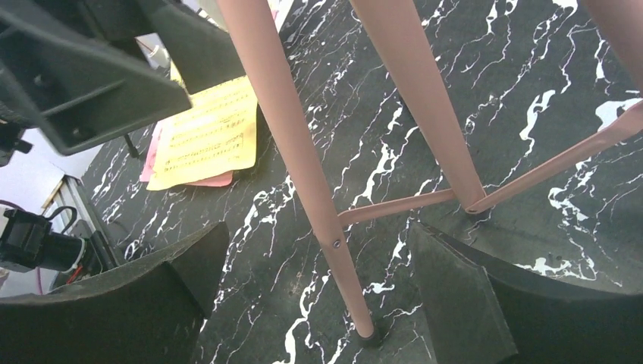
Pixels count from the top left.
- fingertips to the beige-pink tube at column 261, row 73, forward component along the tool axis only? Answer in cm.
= 0.8
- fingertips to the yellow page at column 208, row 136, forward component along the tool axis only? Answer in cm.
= 29.4
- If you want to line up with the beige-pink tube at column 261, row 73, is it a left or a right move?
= left
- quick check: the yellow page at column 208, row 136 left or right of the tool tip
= left
